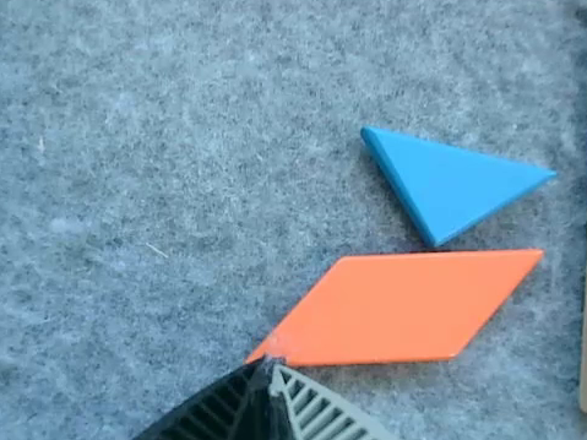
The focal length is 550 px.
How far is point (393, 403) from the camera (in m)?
0.134
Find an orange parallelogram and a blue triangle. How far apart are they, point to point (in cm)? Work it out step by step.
Orange parallelogram: at (401, 308), depth ≈ 12.7 cm
Blue triangle: at (451, 185), depth ≈ 13.0 cm
Difference across the image ≈ 3.1 cm
Depth difference = 13.0 − 12.7 = 0.3 cm
Distance = √(difference across the image² + depth difference²) = √(3.1² + 0.3²) = 3.1 cm
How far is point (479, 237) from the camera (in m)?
0.138
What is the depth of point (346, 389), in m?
0.135
